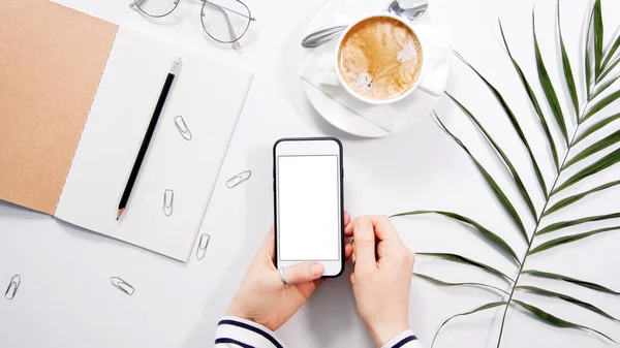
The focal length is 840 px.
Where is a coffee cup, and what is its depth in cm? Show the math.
Position in the image: (379, 61)
Edge pixels: (330, 55), (428, 65)
Size in the image = √((428 - 330)² + (65 - 55)²) = 99 px
Physical size ≈ 9.7 cm
Distance from the camera = focal length × physical size / size in the image = 840 × 9.7 / 99 = 82.3 cm
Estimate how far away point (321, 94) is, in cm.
85.4
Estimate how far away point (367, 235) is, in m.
0.834
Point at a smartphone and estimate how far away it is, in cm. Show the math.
Position in the image: (309, 202)
Edge pixels: (306, 138), (323, 276)
Size in the image = √((323 - 306)² + (276 - 138)²) = 139 px
Physical size ≈ 14.0 cm
Distance from the camera = focal length × physical size / size in the image = 840 × 14.0 / 139 = 84.6 cm
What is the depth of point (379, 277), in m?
0.829
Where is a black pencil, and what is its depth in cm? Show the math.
Position in the image: (148, 136)
Edge pixels: (117, 219), (179, 58)
Size in the image = √((179 - 117)² + (219 - 58)²) = 173 px
Physical size ≈ 18.1 cm
Distance from the camera = focal length × physical size / size in the image = 840 × 18.1 / 173 = 87.9 cm
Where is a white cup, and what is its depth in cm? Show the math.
Position in the image: (339, 81)
Edge pixels: (329, 62), (441, 92)
Size in the image = √((441 - 329)² + (92 - 62)²) = 116 px
Physical size ≈ 11.5 cm
Distance from the camera = focal length × physical size / size in the image = 840 × 11.5 / 116 = 83.3 cm
